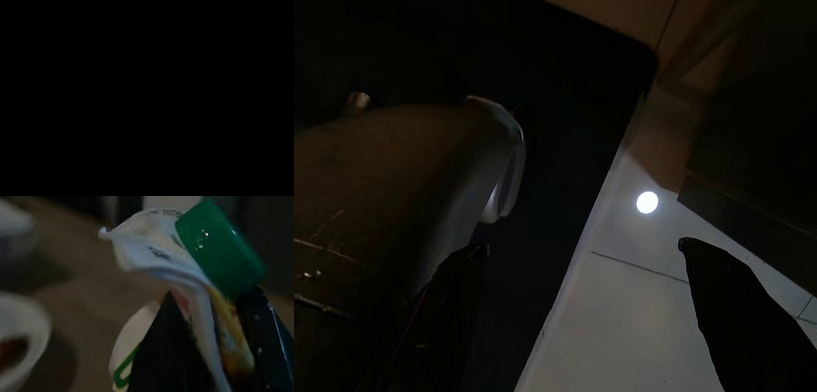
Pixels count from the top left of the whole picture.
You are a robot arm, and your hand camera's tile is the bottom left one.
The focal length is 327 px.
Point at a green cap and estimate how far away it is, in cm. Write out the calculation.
Position in the image: (220, 246)
Edge pixels: (189, 210), (250, 289)
Span in pixels = sqrt((250 - 189)^2 + (289 - 210)^2) = 100 px
Actual span: about 2.5 cm
Depth = focal length * actual span / span in pixels = 327 * 2.5 / 100 = 8.2 cm
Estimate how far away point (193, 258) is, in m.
0.08
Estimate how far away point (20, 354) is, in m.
0.34
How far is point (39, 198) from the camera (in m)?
0.89
